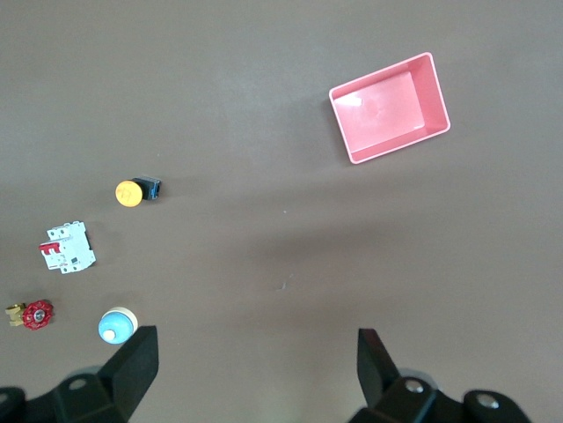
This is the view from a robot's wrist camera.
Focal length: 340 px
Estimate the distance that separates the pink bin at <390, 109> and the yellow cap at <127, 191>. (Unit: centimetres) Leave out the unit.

41.5

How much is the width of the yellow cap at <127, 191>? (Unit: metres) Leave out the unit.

0.038

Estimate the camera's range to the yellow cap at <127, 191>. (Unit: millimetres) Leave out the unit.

494

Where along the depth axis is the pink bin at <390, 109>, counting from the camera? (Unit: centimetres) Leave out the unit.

53.0

